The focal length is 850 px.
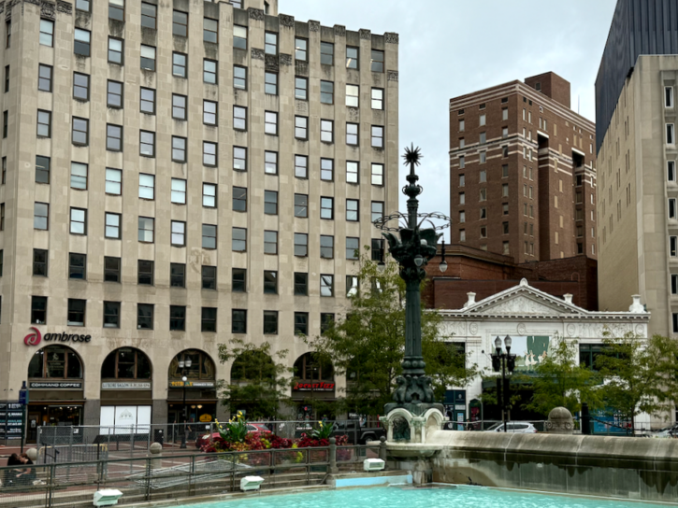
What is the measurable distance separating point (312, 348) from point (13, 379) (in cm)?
2069

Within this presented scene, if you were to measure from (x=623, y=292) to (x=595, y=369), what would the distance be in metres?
14.2

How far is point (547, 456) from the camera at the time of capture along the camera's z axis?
71.4ft

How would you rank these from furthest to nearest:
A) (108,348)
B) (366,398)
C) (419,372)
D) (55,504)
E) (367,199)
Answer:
(367,199) → (108,348) → (366,398) → (419,372) → (55,504)

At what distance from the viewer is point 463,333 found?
66.9 meters

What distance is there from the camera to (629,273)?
74.8m

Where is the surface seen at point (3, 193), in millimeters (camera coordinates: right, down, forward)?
(-21635, -3874, 55269)

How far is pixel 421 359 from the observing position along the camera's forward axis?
86.8ft

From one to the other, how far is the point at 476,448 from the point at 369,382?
17.9 m

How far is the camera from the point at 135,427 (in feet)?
110

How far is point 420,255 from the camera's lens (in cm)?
2713

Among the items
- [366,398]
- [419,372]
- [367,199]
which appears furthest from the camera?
[367,199]

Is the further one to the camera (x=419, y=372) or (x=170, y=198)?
(x=170, y=198)

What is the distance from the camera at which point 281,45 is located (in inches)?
2607

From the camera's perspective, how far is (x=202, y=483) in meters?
22.1

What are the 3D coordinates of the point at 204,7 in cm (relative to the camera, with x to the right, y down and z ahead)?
(-996, -1822, 6363)

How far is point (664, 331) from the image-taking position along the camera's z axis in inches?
2690

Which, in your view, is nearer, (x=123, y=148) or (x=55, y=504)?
(x=55, y=504)

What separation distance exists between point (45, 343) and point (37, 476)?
3606 cm

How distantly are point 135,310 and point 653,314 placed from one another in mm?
40975

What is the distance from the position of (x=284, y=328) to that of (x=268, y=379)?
10479 mm

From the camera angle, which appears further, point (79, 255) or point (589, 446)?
point (79, 255)

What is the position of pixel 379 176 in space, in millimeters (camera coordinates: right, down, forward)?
(3240, -6195, 68482)
